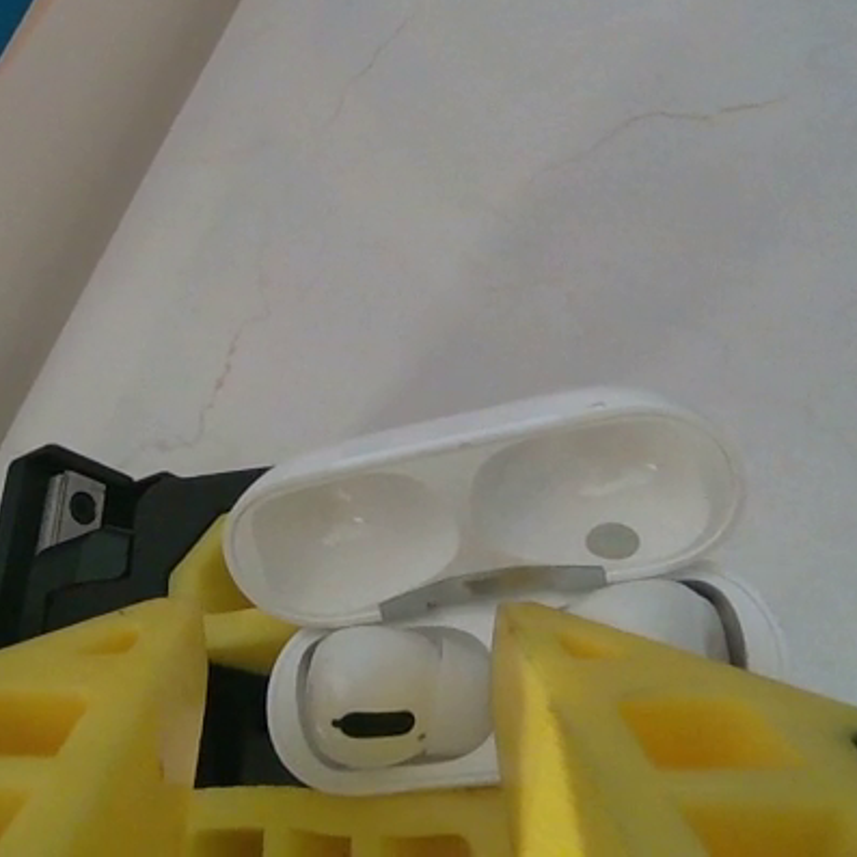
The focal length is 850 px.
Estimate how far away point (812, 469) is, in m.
0.34
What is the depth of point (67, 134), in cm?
71.1
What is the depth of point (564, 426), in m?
0.09
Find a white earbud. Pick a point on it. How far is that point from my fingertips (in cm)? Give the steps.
Where the fingertips would meet: at (349, 642), depth ≈ 9.4 cm
White earbud: at (391, 694), depth ≈ 9.6 cm
Forward = object depth - fingertip depth = 9.6 - 9.4 = 0.2 cm
Right of the fingertips ≈ 0.5 cm
Down from the fingertips ≈ 0.7 cm
Total distance = √(forward² + right² + down²) = √(0.2² + 0.5² + 0.7²) = 0.9 cm
